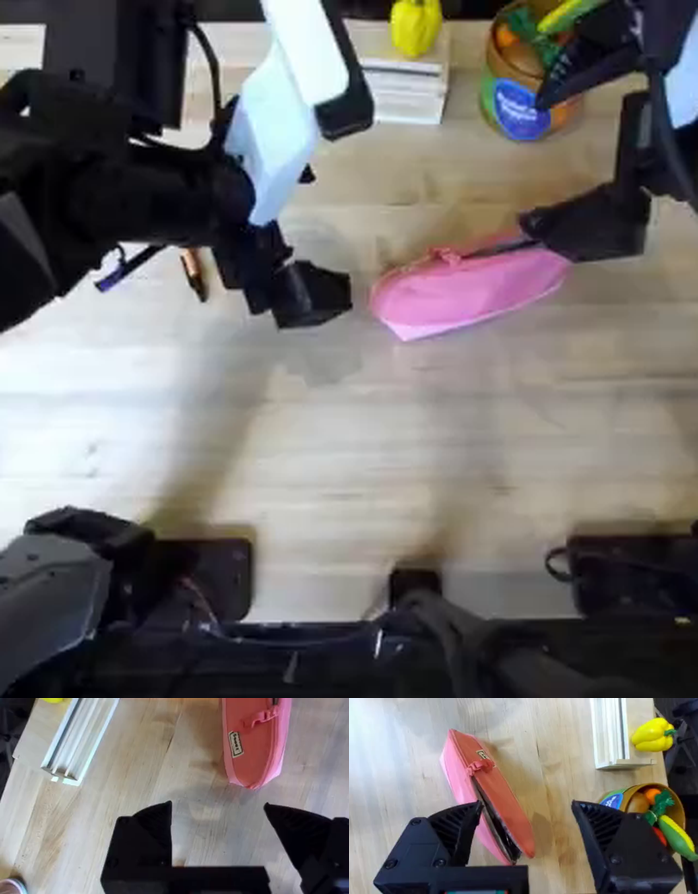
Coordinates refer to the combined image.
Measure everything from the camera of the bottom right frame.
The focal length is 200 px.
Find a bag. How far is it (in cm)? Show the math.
Location: (485, 791)
Edges: (447, 734), (519, 855)
Apparent span = √((519 − 447)² + (855 − 734)²) = 141 px
Actual span ≈ 20.7 cm
Distance = focal length × actual span ÷ apparent span = 200 × 20.7 ÷ 141 = 29.4 cm
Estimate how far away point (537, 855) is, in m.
0.386
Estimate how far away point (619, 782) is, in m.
0.446
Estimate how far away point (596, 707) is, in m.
0.432
